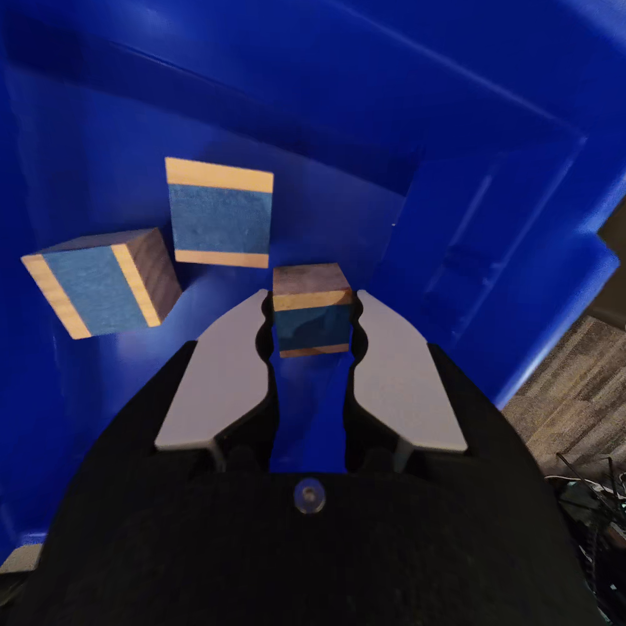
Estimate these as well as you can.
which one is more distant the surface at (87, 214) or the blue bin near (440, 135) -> Of the surface at (87, 214) and the blue bin near (440, 135), the more remote from the camera is the surface at (87, 214).
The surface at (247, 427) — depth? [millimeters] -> The range from the camera to the surface at (247, 427) is 67 mm.
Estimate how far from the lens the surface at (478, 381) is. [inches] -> From where the picture was taken, the surface at (478, 381) is about 3.8 in away.
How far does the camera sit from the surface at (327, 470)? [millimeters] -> The surface at (327, 470) appears at a camera distance of 209 mm.
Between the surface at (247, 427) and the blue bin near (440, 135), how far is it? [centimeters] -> The distance of the blue bin near (440, 135) from the surface at (247, 427) is about 12.7 cm.
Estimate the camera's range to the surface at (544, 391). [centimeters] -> The surface at (544, 391) lies at roughly 146.4 cm from the camera.
